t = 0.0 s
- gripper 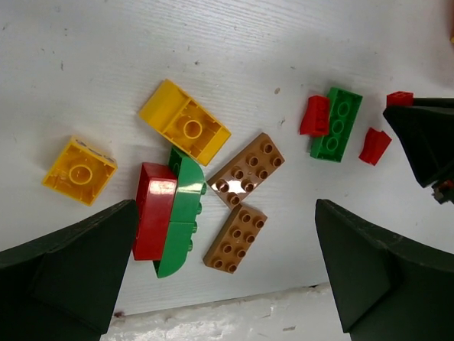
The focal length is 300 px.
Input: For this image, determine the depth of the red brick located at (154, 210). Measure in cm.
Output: 20.3 centimetres.
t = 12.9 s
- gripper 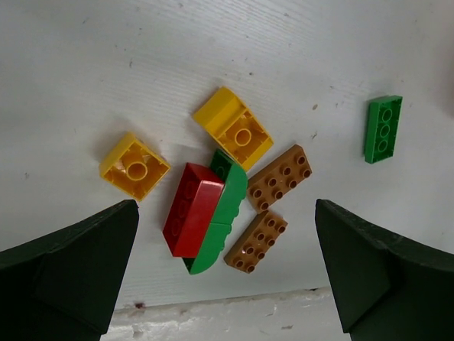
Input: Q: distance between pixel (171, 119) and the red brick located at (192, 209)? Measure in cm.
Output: 6.4 centimetres.
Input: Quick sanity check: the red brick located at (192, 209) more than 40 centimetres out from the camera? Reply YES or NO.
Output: NO.
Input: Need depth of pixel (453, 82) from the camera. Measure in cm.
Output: 32.2 centimetres.
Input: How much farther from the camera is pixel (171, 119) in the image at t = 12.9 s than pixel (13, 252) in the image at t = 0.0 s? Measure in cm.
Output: 12.5 centimetres.
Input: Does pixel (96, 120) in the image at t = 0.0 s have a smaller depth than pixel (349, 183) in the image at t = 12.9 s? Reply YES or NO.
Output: YES.
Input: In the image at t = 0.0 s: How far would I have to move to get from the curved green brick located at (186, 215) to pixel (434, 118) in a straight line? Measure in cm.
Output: 19.7 centimetres.
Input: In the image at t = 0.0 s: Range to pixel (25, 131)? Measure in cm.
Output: 18.7 centimetres.
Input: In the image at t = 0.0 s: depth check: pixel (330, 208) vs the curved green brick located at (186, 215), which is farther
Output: The curved green brick located at (186, 215).
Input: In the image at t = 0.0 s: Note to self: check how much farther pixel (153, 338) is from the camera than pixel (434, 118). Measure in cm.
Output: 5.9 centimetres.
